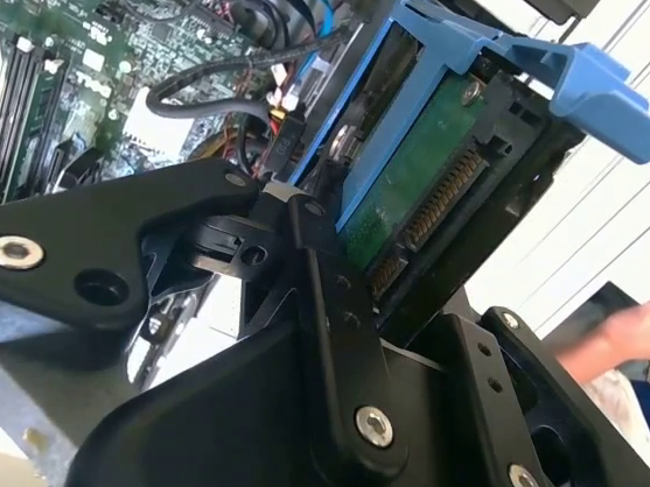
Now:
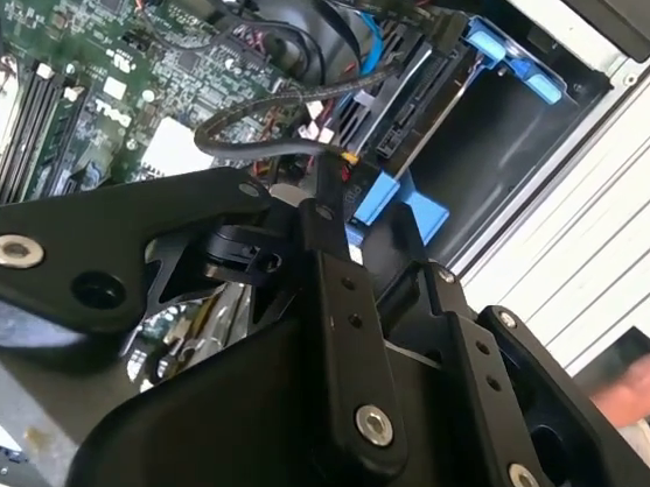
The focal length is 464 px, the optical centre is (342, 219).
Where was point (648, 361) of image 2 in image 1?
[626, 316]
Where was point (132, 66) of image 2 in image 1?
[108, 39]
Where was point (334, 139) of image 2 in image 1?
[299, 105]
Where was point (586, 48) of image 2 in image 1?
[508, 12]
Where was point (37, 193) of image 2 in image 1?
[28, 163]
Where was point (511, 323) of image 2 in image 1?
on the gripper
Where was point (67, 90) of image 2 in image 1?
[47, 62]
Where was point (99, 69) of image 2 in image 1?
[77, 42]
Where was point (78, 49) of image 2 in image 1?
[56, 22]
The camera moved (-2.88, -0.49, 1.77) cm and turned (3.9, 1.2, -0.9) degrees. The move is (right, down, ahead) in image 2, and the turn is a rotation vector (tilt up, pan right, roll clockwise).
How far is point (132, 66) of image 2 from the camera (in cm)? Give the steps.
In image 1: (108, 39)
Lens distortion: small
With the camera's turn undone = (108, 39) rotated by (-3.9, -1.2, 0.9) degrees = (104, 69)
Parallax in x = 104 - 132 = -28 px
Pixels from centre = 104 - 342 = -238 px
Depth = (focal length · move right - pixels from centre · move ahead) / parallax = (464 · (-2.88) - (-238) · 1.77) / (-28) = (-1336.32 - (-421.26)) / (-28) = -915.06 / (-28) = 32.7 cm
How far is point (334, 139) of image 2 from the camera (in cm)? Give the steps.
In image 1: (299, 105)
Lens distortion: small
With the camera's turn undone = (299, 105) rotated by (-3.9, -1.2, 0.9) degrees = (291, 137)
Parallax in x = 291 - 334 = -43 px
Pixels from centre = 291 - 342 = -51 px
Depth = (focal length · move right - pixels from centre · move ahead) / parallax = (464 · (-2.88) - (-51) · 1.77) / (-43) = (-1336.32 - (-90.27)) / (-43) = -1246.05 / (-43) = 29.0 cm
